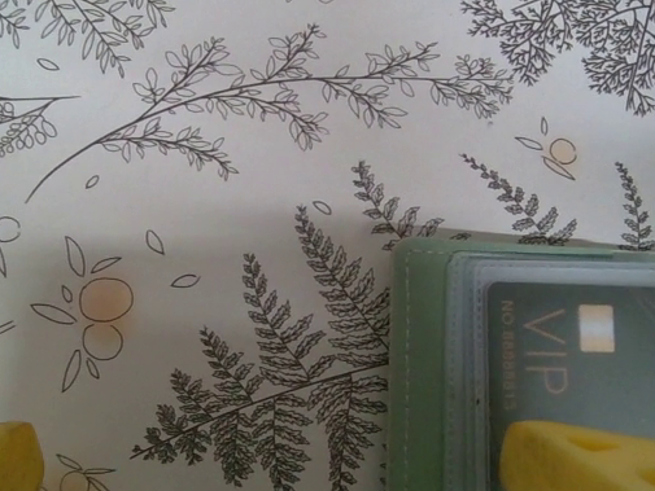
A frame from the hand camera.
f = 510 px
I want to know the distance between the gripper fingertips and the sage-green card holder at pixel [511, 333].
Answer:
The fingertips are 2.3 inches from the sage-green card holder at pixel [511, 333].
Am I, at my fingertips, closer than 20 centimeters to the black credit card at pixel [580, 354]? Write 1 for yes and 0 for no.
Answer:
1
